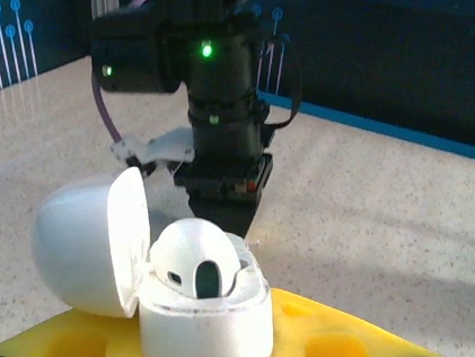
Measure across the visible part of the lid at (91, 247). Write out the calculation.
True size ≈ 1.9 cm
Edge pixels: (91, 180), (91, 312)
Size in the image = 312 − 180 = 132 px
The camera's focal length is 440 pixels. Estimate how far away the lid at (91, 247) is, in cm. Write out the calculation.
Distance from the camera = focal length × true size ÷ size in the image = 440 × 1.9 ÷ 132 = 6.3 cm
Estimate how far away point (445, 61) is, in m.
0.608
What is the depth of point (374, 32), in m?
0.641
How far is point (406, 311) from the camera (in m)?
0.362
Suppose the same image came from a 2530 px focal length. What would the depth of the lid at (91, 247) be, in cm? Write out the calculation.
Distance from the camera = focal length × true size ÷ size in the image = 2530 × 1.9 ÷ 132 = 36.4 cm
